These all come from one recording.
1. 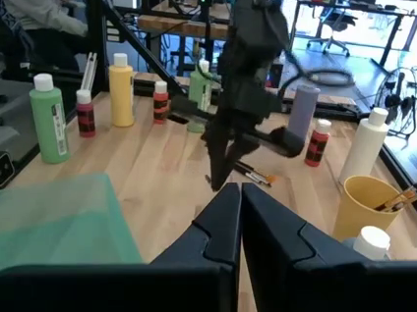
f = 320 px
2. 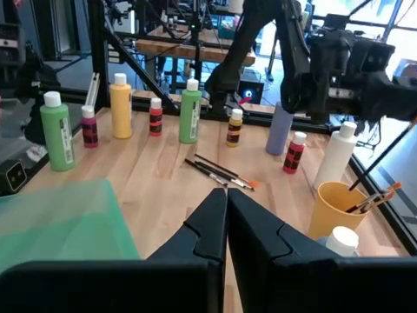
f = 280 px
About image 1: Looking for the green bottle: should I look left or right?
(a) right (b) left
b
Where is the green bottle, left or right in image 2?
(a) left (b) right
a
